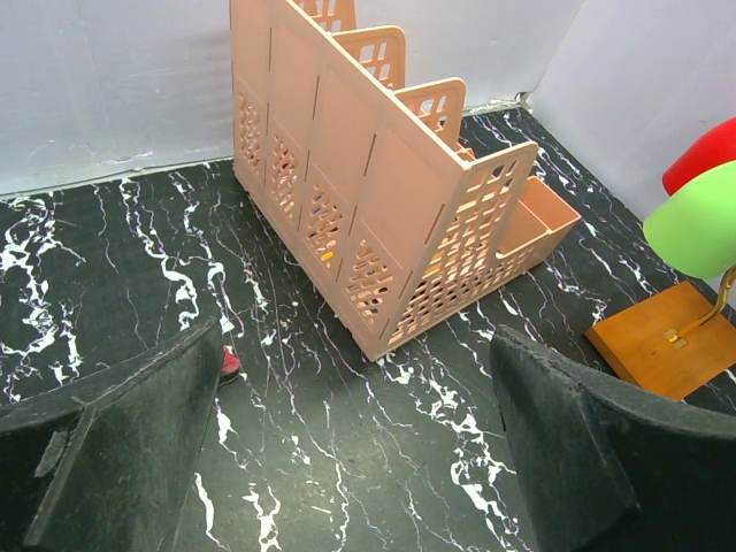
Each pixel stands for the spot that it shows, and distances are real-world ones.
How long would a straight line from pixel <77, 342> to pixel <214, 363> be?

about 37.7 cm

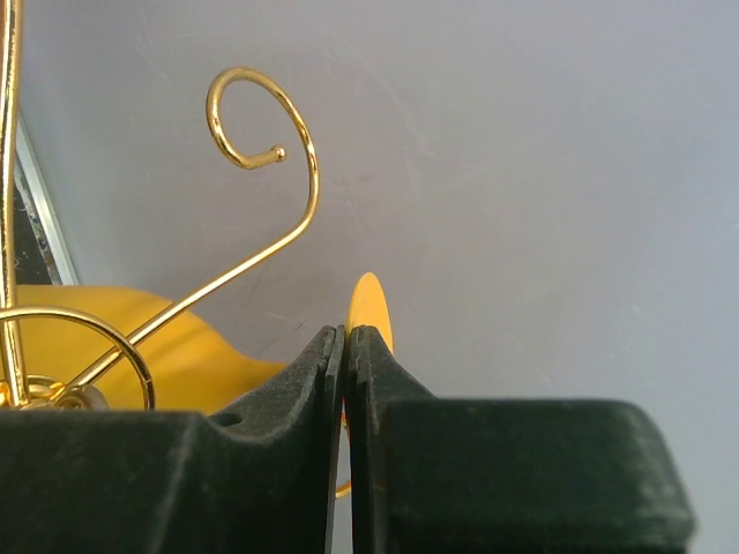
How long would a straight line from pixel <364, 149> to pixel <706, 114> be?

about 16.5 cm

